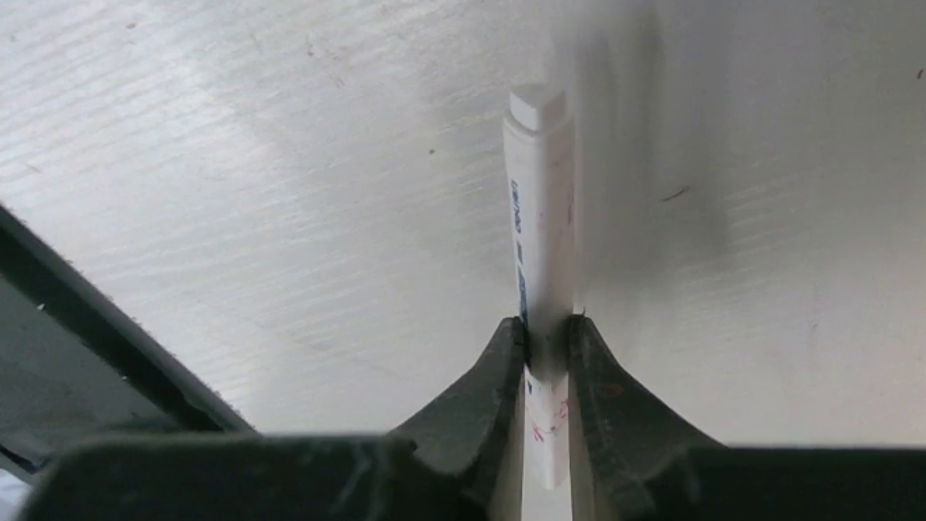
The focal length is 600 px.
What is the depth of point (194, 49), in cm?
12.8
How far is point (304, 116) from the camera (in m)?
0.136
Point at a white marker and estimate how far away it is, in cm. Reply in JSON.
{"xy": [538, 123], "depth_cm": 10.7}
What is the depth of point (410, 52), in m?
0.125
